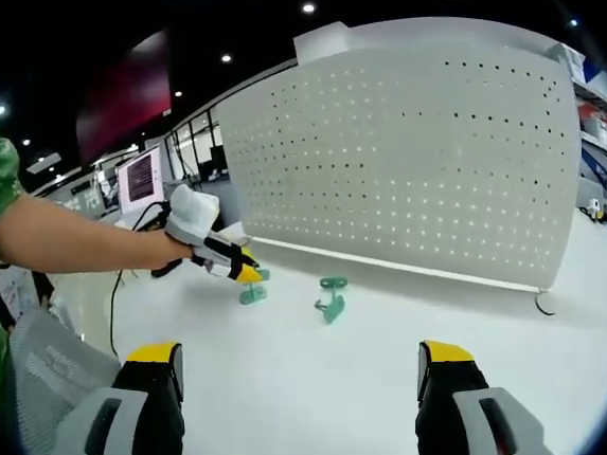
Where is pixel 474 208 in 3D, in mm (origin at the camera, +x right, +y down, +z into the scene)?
(246, -31, 255)

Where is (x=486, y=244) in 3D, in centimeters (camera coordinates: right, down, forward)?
(28.0, 2.1, 25.7)

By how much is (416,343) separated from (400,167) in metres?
0.243

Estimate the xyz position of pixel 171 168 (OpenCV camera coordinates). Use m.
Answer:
(-3.366, -1.558, 4.882)

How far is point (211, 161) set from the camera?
270.8 centimetres

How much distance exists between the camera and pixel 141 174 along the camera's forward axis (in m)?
0.701

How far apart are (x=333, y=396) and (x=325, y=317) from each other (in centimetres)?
11.2

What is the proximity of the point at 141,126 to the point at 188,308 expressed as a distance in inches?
24.18

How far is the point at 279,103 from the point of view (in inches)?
14.75

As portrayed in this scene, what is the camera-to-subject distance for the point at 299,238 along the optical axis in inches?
19.05

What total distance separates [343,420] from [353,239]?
30.5 cm

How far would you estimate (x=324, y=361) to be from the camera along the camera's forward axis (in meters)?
0.223

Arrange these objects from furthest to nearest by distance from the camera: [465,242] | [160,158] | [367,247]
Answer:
[160,158] → [367,247] → [465,242]

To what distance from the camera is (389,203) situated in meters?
0.338

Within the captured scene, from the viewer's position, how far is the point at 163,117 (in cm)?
54.3

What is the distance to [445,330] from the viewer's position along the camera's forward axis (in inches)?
8.69

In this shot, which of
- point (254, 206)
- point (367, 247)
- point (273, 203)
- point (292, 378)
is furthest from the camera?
point (254, 206)

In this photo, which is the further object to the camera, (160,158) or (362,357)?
(160,158)

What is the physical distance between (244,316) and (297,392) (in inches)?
6.10

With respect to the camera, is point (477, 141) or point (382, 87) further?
point (382, 87)

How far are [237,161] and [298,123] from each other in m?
0.199

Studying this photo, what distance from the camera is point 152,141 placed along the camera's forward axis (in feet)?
15.964

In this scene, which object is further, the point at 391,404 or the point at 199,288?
the point at 199,288
